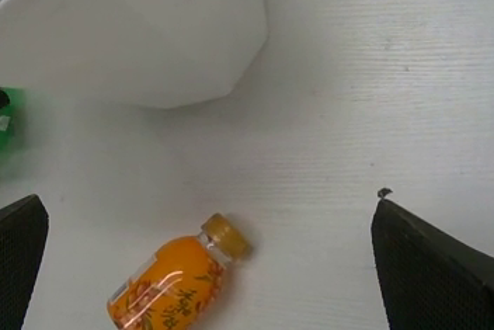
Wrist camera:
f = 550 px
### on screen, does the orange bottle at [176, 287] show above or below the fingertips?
below

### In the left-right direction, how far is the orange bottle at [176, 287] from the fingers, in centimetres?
left: 3.6 cm

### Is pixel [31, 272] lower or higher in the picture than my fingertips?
lower

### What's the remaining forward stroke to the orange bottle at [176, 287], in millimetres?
101 mm

